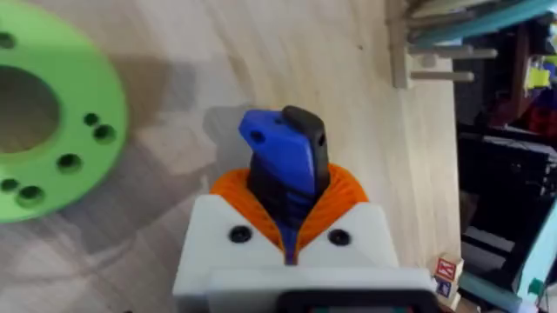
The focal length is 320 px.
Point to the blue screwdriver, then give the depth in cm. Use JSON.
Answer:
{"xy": [278, 156], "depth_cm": 16.4}

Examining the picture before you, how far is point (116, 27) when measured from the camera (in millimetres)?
157

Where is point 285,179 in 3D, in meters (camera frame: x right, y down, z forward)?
(0.001, 0.014, 0.167)

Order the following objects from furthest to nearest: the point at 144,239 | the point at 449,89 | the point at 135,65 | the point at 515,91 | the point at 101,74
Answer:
1. the point at 515,91
2. the point at 449,89
3. the point at 144,239
4. the point at 135,65
5. the point at 101,74

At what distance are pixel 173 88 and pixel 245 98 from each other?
5.1 cm

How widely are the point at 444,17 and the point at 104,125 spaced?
27.2 cm

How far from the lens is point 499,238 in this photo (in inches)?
51.40

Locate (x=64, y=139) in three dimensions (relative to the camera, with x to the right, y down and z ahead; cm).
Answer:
(-9.1, -0.5, 13.4)

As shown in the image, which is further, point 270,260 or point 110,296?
point 110,296

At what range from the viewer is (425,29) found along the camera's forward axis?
29.1cm

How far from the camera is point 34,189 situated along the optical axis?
0.442ft

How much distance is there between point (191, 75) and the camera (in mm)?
187

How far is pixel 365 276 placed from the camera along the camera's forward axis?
100mm

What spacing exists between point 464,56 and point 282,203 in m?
0.236

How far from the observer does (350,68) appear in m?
0.284

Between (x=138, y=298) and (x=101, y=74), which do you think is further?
(x=138, y=298)

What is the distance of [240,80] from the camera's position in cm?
21.0

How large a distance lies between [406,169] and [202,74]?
297 millimetres
